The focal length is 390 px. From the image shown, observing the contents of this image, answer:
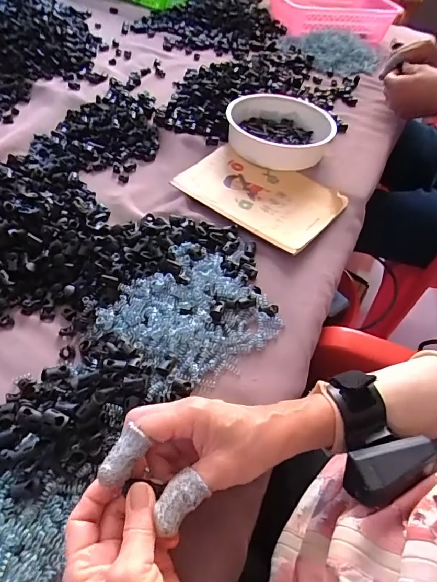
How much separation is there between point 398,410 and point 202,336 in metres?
0.185

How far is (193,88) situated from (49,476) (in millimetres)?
624

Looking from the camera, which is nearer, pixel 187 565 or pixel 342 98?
pixel 187 565

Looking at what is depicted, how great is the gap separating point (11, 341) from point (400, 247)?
2.767ft

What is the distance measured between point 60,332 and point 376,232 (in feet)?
2.438

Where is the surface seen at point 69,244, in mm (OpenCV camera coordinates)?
(-162, -50, 429)

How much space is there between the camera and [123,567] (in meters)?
0.224

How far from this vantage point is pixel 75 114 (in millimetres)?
626

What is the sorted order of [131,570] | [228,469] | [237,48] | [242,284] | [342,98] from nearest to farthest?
1. [131,570]
2. [228,469]
3. [242,284]
4. [342,98]
5. [237,48]

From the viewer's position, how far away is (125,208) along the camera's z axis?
0.517 meters

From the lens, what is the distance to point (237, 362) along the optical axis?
390mm

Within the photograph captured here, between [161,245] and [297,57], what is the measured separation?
660 millimetres

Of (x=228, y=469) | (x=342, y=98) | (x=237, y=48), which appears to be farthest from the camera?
(x=237, y=48)

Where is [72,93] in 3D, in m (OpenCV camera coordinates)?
(-0.249, -0.337, 0.671)

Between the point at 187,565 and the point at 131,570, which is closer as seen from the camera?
the point at 131,570

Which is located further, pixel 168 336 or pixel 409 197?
pixel 409 197

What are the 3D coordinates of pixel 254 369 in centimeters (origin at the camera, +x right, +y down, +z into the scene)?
(3.5, 7.8, 39.0)

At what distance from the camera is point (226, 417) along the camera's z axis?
0.914 feet

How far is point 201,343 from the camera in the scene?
389 mm

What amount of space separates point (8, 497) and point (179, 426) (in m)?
0.134

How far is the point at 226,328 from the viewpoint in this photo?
0.405 m

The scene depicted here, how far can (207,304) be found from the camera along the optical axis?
41.1 centimetres

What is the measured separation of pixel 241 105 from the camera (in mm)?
634
